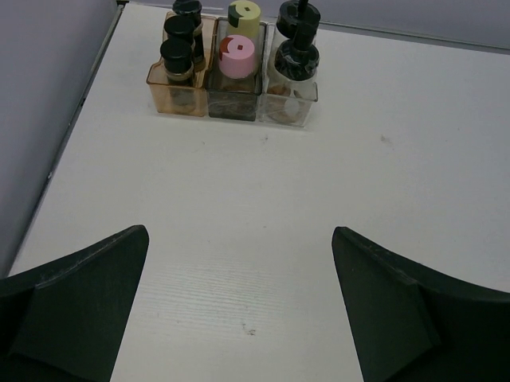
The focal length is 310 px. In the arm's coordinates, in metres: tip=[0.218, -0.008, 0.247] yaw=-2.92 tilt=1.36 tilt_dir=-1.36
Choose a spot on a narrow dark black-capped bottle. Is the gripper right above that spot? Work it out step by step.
Narrow dark black-capped bottle: at (176, 51)
Spot straight below the gripper: (229, 305)
Offset right in the picture ≈ -0.083 m
Offset up in the picture ≈ 0.292 m
Picture right, in the arm's axes = (cos(yaw), sin(yaw)) = (cos(-2.92), sin(-2.92)) = (-0.976, -0.220)
Picture up, in the arm's axes = (-sin(yaw), cos(yaw)) = (0.220, -0.976)
Move = offset right * picture right + offset up * picture up = -0.083 * (-0.976, -0.220) + 0.292 * (0.220, -0.976) = (0.145, -0.267) m
Target = tip + move = (0.218, -0.008) + (0.145, -0.267) = (0.363, -0.275) m
Distance to move = sqrt(0.145^2 + (-0.267)^2) = 0.304 m
Lined up (within 0.02 m)? 0.304 >= 0.02, so no
